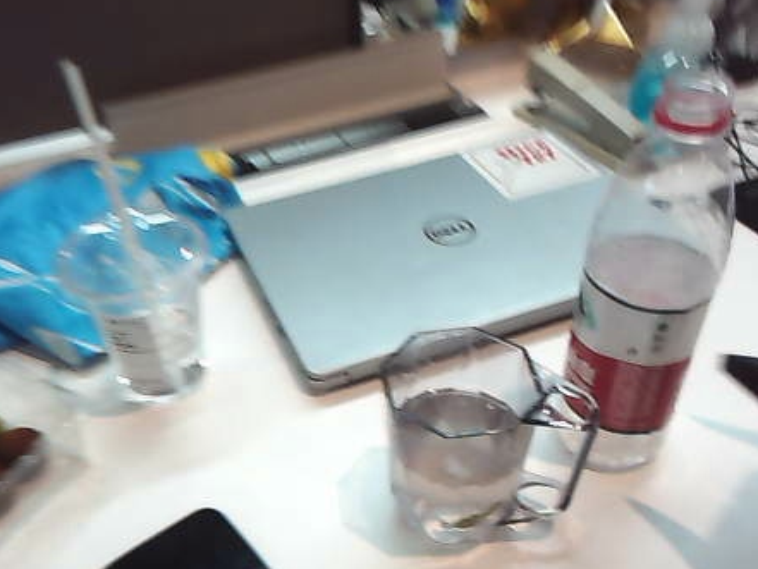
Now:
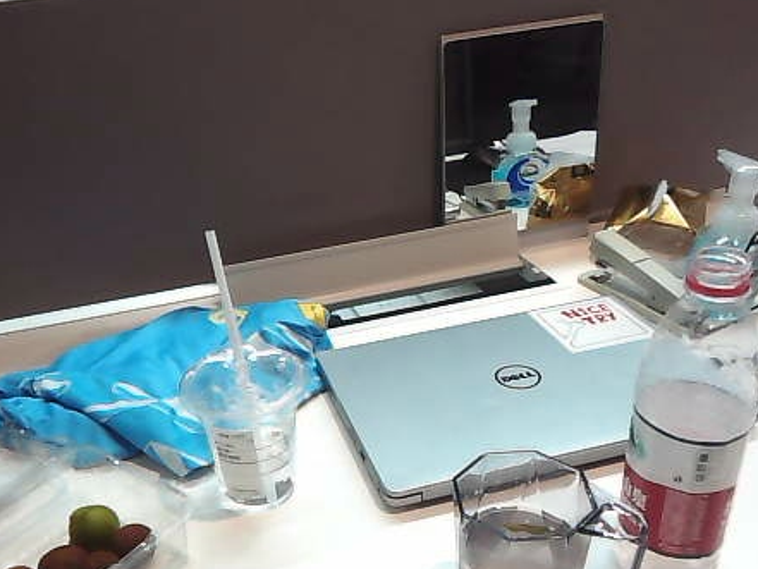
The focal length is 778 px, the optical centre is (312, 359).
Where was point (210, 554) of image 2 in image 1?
[113, 455]
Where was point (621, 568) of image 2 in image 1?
[565, 446]
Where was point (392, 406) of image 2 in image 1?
[312, 271]
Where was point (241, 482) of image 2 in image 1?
[141, 372]
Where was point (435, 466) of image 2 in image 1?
[362, 340]
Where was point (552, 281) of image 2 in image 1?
[484, 113]
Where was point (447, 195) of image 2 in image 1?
[366, 13]
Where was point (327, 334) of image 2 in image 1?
[235, 188]
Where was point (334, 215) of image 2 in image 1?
[236, 42]
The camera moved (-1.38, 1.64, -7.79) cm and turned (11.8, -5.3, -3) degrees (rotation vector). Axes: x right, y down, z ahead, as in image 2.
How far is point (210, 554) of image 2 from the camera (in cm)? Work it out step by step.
Match in image 1: (113, 455)
Lens distortion: small
Corrected for the turn = (113, 455) rotated by (-11.8, 5.3, 3) degrees = (172, 611)
Disparity in y = 611 - 554 = 57 px
Pixels from centre = 611 - 359 = 252 px
Depth = (focal length * move down - pixels from centre * move ahead) / disparity = (778 * 1.64 - 252 * (-7.79)) / 57 = (1275.92 - (-1963.08)) / 57 = 3239 / 57 = 56.8 cm
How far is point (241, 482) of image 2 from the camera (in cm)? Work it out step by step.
Match in image 1: (141, 372)
Lens distortion: small
Corrected for the turn = (141, 372) rotated by (-11.8, 5.3, 3) degrees = (208, 526)
Disparity in y = 526 - 482 = 44 px
Pixels from centre = 526 - 359 = 167 px
Depth = (focal length * move down - pixels from centre * move ahead) / disparity = (778 * 1.64 - 167 * (-7.79)) / 44 = (1275.92 - (-1300.93)) / 44 = 2576.85 / 44 = 58.6 cm
